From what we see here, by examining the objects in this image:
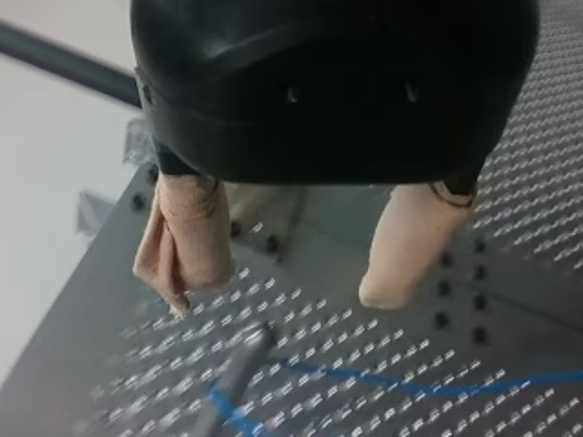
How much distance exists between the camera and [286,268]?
0.41 m

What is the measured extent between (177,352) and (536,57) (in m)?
0.62

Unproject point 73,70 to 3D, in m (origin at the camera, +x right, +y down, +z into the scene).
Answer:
(-0.202, -0.137, 0.512)

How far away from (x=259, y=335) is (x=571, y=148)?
1.802ft

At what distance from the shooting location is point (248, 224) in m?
0.41

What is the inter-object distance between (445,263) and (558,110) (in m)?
0.32

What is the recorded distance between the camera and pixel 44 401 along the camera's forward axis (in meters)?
0.30

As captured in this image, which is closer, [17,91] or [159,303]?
[159,303]

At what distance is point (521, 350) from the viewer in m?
0.42

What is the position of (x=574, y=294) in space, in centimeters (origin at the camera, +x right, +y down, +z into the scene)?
(24.1, 6.5, 48.0)

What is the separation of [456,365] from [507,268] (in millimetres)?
118

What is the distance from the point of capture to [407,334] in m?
0.40

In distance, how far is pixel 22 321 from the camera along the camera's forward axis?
325 mm

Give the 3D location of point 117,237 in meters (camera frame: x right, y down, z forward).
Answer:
(-0.120, 0.013, 0.377)

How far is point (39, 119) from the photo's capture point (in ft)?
1.50

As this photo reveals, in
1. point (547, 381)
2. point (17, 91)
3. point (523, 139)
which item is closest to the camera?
point (547, 381)

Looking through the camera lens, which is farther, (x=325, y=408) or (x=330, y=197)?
(x=330, y=197)

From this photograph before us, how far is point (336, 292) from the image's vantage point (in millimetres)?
405

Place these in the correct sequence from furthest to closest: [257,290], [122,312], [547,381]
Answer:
1. [547,381]
2. [257,290]
3. [122,312]

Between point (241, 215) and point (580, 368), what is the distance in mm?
285

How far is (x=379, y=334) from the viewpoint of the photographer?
394 mm

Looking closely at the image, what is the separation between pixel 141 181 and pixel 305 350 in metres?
0.17
